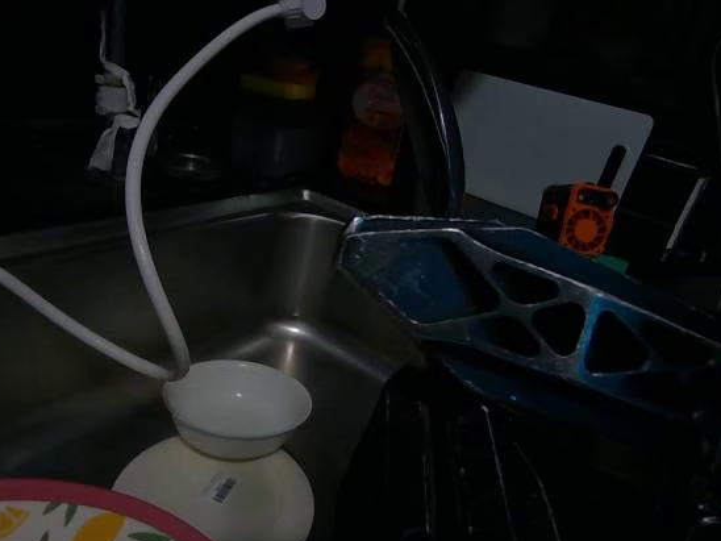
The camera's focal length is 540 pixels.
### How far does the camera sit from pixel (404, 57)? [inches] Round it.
4

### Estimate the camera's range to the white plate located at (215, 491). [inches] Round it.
18

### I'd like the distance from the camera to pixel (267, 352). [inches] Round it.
26

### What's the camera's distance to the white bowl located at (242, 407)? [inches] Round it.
21

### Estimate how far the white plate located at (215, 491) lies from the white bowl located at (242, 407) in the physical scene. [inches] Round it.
3

